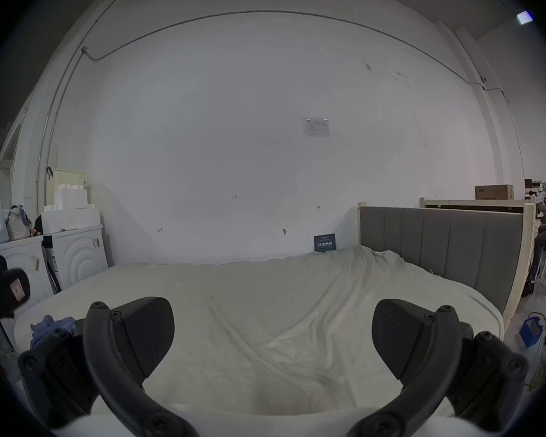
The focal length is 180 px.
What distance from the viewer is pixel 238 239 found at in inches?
51.23

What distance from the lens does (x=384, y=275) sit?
2.244ft

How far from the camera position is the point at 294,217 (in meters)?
1.325

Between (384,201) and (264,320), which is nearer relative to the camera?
(264,320)

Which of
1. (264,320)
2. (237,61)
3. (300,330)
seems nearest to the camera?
(300,330)

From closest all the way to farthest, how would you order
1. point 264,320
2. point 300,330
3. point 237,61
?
1. point 300,330
2. point 264,320
3. point 237,61

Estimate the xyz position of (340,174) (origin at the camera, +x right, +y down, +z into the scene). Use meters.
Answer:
(0.532, -0.347, 1.330)

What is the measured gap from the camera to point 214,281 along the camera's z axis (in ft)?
2.891

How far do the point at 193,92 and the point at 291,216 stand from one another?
1332 millimetres

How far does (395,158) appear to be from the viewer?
1360 mm

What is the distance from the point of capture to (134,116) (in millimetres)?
1159

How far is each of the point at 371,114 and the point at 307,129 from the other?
0.691 metres

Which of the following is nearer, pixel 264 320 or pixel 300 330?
pixel 300 330

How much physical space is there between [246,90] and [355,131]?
97.5 cm

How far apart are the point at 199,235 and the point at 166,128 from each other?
93.5 cm

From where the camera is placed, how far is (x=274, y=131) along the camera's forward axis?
126.3 centimetres

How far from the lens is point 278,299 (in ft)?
2.213

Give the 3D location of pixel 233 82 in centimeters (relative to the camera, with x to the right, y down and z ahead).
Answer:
(-33.8, -112.9, 120.0)

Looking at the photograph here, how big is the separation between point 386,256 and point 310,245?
609 mm

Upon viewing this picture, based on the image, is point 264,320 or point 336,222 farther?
point 336,222

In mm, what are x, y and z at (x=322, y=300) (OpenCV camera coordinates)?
(185, 309, 620)

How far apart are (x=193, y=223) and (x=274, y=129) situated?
93.9 centimetres

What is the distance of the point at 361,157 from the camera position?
52.51 inches
